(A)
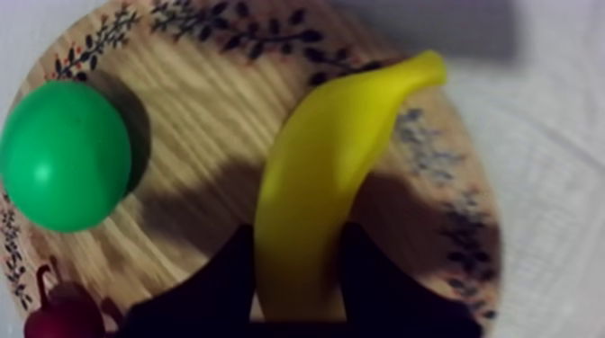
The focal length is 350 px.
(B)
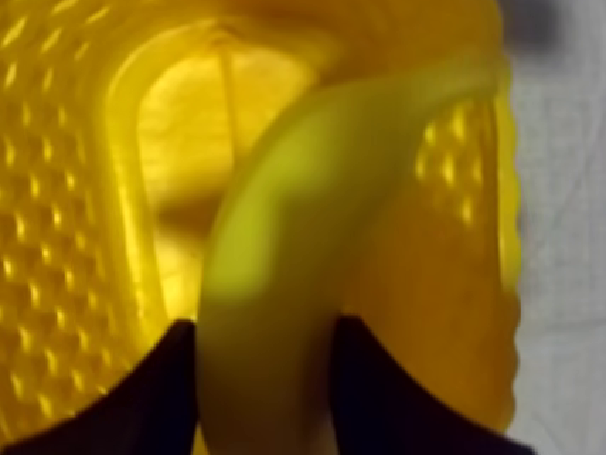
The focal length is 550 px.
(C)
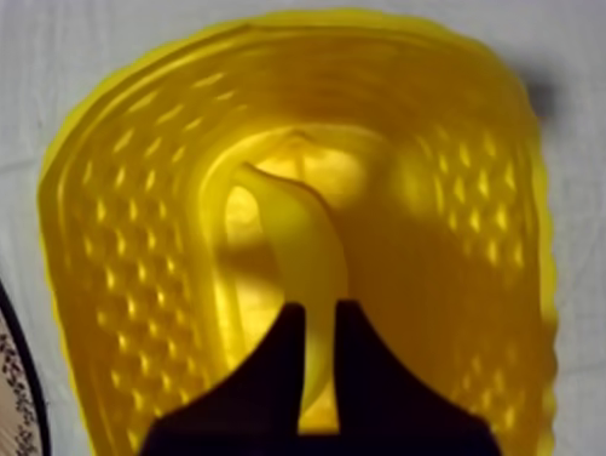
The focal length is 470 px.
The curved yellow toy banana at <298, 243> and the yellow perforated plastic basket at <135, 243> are 8 centimeters apart.
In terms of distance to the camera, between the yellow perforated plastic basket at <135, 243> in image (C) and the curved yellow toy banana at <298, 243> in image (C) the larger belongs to the curved yellow toy banana.
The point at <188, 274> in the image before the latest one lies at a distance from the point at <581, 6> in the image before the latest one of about 23 centimeters.
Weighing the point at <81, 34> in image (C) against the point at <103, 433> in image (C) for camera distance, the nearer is the point at <103, 433> in image (C).
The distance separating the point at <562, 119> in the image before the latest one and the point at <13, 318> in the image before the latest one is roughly 25 centimeters.
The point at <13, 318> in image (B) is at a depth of 18 centimeters.
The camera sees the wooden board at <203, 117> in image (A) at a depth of 14 centimeters.
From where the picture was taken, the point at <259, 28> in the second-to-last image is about 23 centimeters away.
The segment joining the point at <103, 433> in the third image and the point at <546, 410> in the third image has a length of 17 centimeters.
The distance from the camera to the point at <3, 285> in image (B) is 18 centimeters.
